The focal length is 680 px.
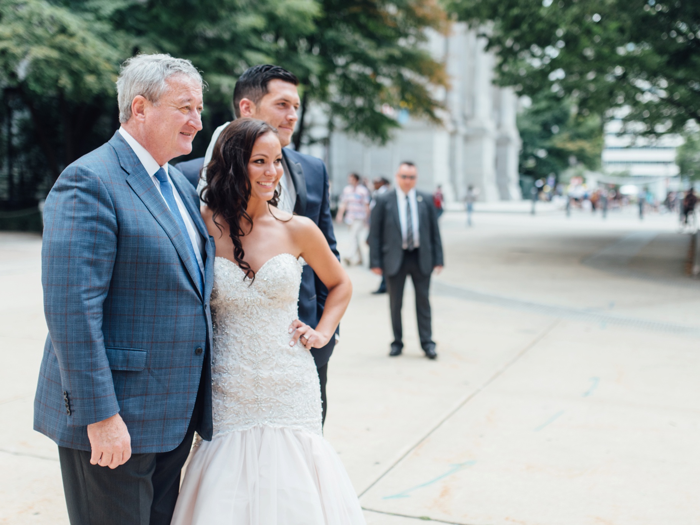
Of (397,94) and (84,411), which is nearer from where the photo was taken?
(84,411)

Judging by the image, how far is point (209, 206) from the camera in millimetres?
2559

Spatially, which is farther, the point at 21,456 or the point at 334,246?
the point at 21,456

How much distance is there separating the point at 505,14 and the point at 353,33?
8657mm

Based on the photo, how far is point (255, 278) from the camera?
248cm

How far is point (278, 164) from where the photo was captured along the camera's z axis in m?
2.58

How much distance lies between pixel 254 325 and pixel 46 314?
73cm

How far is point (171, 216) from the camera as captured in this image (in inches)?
88.5

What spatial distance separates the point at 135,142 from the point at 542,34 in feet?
49.1

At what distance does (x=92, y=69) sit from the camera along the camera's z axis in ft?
52.5

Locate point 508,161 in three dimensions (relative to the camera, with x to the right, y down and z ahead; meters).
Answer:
(12.89, -8.24, 55.24)

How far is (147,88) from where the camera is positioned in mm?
2173

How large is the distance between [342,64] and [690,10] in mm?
12830

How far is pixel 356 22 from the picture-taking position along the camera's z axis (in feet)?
78.0

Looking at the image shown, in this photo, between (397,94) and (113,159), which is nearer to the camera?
(113,159)

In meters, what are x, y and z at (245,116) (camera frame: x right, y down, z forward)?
(-0.47, -0.66, 3.06)

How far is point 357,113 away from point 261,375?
22.1 metres

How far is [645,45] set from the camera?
1668cm

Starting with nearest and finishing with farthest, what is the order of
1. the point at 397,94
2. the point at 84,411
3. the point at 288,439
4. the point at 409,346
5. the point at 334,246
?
1. the point at 84,411
2. the point at 288,439
3. the point at 334,246
4. the point at 409,346
5. the point at 397,94

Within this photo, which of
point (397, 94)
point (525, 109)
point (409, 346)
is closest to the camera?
point (409, 346)

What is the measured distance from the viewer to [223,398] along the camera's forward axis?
98.0 inches

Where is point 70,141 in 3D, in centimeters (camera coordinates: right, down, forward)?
(-815, -354, 1996)

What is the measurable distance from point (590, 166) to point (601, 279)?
197 ft
